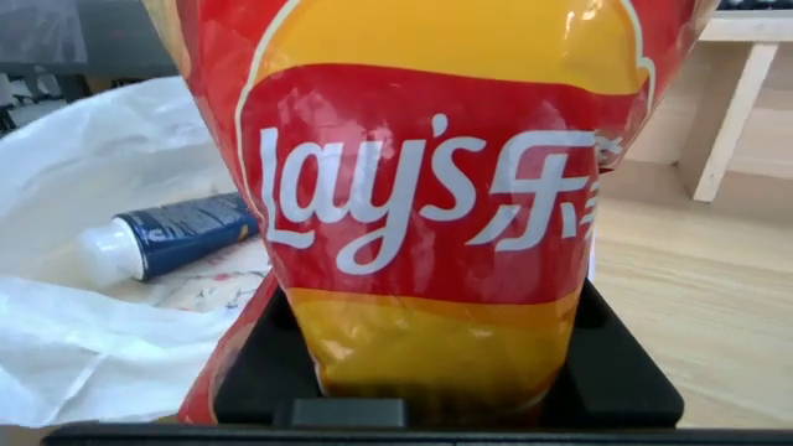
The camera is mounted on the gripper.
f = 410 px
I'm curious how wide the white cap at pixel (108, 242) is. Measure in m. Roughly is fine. My estimate is 0.04 meters.
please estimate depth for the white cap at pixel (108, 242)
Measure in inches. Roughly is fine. Depth: 12 inches.
